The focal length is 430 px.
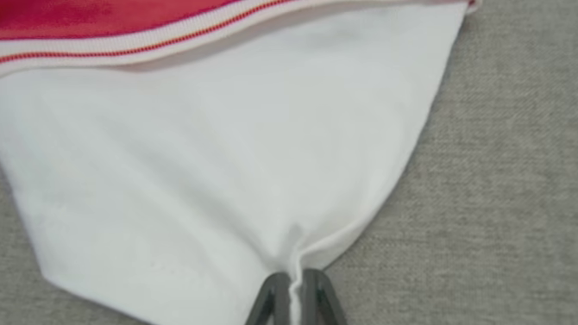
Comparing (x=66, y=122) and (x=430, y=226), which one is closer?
(x=430, y=226)

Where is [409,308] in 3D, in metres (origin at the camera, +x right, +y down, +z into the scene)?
(0.025, 0.031, 0.087)

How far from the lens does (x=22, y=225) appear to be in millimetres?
114

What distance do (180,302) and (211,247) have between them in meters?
0.015

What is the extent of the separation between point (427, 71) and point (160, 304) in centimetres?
9.4

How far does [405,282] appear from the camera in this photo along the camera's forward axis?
91 mm

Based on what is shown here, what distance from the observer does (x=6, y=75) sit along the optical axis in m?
0.136

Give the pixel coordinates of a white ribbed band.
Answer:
[219, 28]

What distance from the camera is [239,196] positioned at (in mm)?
106

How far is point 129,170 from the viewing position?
4.51 inches

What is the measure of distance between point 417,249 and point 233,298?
0.043 m

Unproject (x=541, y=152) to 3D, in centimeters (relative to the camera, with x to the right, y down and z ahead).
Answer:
(6.1, -0.2, 10.6)

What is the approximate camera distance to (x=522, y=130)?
111 mm

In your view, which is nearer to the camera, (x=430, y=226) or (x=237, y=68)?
(x=430, y=226)

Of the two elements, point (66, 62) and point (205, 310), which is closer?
point (205, 310)

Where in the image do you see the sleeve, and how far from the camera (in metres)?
[219,159], 0.114 metres

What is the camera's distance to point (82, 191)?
4.42 inches

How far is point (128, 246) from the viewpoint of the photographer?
0.104 m

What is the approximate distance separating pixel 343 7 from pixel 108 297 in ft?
0.353
